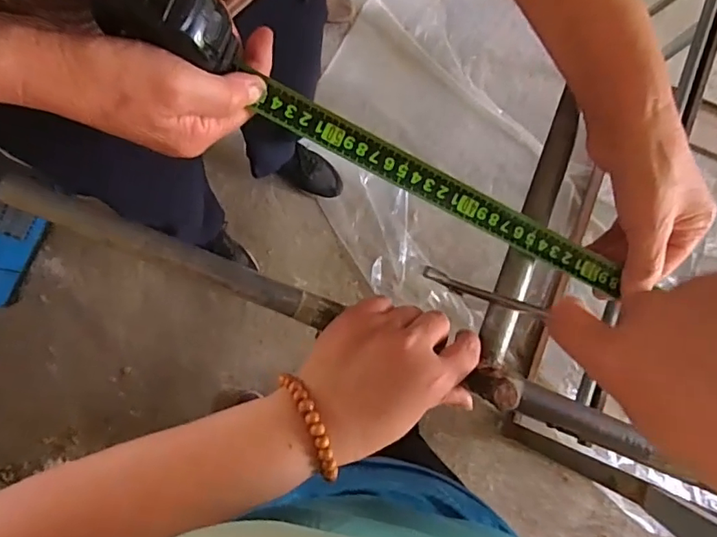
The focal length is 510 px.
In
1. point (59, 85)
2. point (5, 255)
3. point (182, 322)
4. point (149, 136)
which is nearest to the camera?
point (59, 85)

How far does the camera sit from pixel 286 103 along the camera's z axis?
0.312 m

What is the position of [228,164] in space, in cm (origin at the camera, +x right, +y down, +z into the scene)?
(-31.7, -25.5, 122.6)

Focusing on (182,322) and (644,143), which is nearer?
(644,143)

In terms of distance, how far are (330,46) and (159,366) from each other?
883mm

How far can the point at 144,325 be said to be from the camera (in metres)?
1.181

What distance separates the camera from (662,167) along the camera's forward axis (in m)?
0.309

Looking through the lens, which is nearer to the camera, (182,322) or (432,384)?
(432,384)

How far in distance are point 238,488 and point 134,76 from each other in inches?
8.54

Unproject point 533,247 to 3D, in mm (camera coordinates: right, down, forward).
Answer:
(119, -15, 350)

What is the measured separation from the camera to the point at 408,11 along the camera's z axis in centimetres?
128.8

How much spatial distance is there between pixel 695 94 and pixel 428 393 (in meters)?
0.831

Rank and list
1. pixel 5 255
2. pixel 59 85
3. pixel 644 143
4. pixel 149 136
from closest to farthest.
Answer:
pixel 59 85, pixel 149 136, pixel 644 143, pixel 5 255

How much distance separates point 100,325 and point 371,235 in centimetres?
66.6

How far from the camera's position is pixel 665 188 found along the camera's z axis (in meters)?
0.313

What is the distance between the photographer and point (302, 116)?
317mm

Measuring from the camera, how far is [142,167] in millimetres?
655

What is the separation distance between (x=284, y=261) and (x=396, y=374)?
948mm

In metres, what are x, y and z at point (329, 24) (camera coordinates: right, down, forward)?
(-0.073, -0.609, 1.253)

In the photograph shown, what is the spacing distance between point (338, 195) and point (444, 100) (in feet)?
1.207

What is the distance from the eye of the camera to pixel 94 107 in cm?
25.6

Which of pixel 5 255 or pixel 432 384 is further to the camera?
pixel 5 255

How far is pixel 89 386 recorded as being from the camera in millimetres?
1149
